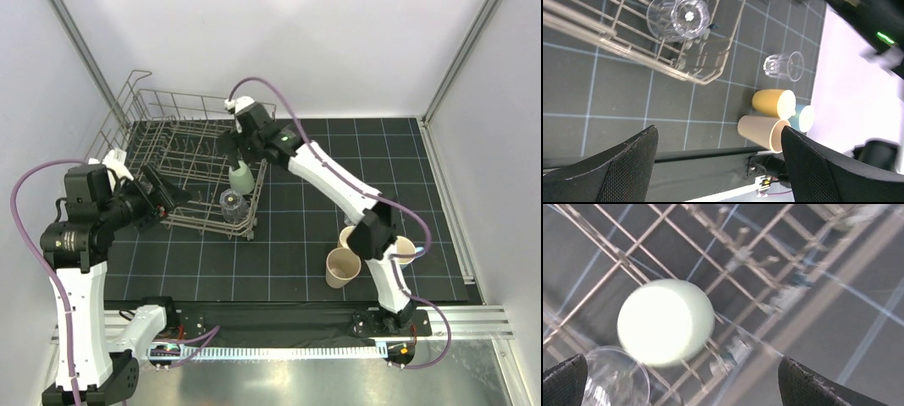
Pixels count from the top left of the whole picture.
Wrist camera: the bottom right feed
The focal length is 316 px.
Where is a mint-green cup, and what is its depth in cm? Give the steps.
Location: (663, 321)
Endpoints: (633, 290), (696, 353)
Span in the image = √((696 − 633)² + (353 − 290)²) = 89 px
True span ≈ 6.6 cm
Depth = focal length × true span / span in the image = 316 × 6.6 / 89 = 23.4 cm
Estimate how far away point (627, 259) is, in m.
0.36
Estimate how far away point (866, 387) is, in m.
0.37
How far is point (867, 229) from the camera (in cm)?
36.6
